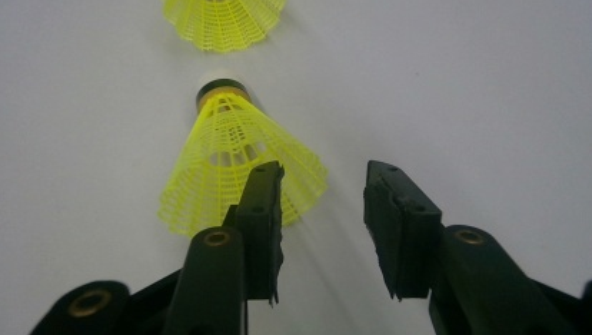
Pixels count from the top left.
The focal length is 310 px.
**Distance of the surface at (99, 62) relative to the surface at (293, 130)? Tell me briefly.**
Approximately 0.119 metres.

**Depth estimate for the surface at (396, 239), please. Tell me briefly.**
0.076 metres or so.

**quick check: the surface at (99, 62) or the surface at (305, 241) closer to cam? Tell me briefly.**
That would be the surface at (305, 241).

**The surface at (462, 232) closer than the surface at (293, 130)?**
yes

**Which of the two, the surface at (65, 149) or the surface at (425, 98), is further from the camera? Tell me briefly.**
The surface at (425, 98) is more distant.

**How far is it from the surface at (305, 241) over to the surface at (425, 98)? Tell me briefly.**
Straight line: 0.110 metres.

